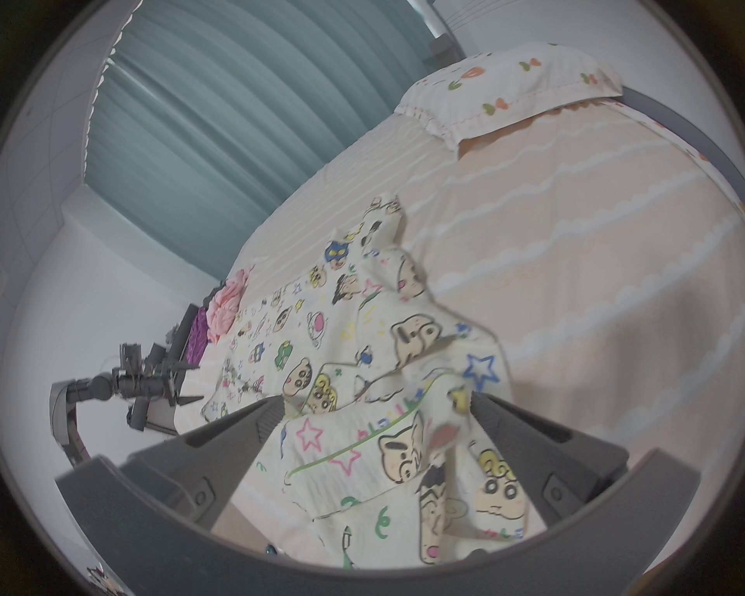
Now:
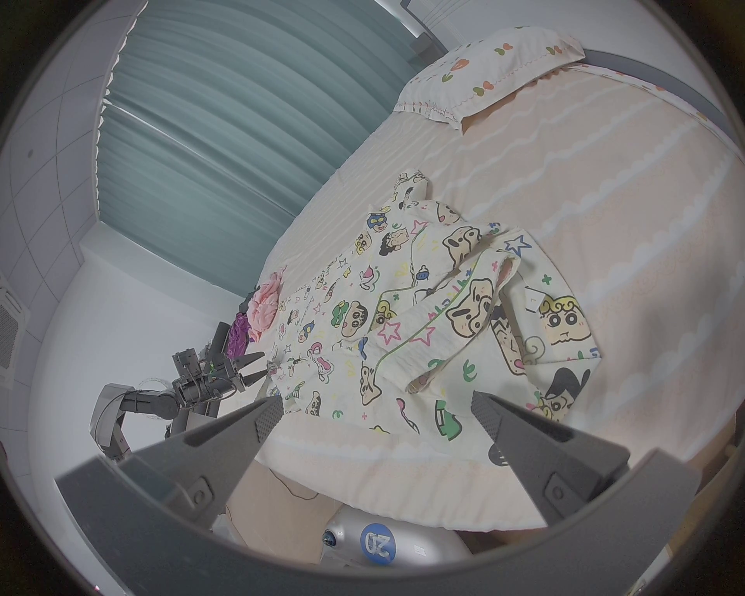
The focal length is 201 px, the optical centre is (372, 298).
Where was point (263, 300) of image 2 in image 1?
[223, 302]
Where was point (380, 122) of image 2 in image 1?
[379, 121]
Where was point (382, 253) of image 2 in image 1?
[334, 300]
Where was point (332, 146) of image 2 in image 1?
[325, 138]
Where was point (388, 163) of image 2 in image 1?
[371, 175]
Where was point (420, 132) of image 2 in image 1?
[412, 143]
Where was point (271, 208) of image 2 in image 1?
[254, 193]
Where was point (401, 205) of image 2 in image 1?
[363, 242]
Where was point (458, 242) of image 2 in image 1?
[409, 337]
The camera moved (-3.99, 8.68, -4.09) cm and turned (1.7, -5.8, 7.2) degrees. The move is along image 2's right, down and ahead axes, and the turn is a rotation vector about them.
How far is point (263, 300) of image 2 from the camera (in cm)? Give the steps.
Match in image 1: (223, 302)
Lens distortion: too large to triangulate
Depth: about 71.8 cm
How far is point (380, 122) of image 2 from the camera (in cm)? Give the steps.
Match in image 1: (379, 121)
Lens distortion: too large to triangulate
Depth: about 113.0 cm
